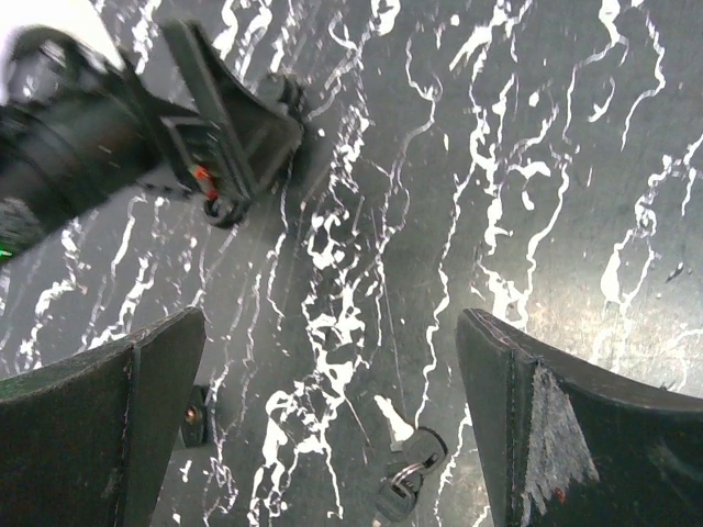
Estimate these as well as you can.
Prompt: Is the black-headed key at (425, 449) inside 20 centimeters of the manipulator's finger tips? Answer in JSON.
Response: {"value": true}

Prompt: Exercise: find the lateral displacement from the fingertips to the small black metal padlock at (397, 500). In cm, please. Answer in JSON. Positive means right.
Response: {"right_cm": 3.4}

